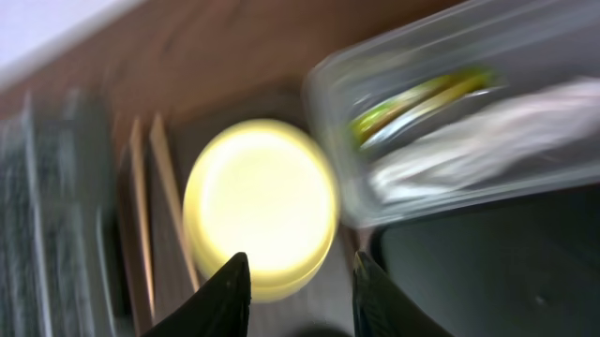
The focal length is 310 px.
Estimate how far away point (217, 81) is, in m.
0.39
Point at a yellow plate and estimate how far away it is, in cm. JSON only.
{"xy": [261, 207], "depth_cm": 35.2}
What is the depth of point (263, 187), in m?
0.35
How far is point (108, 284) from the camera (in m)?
0.38
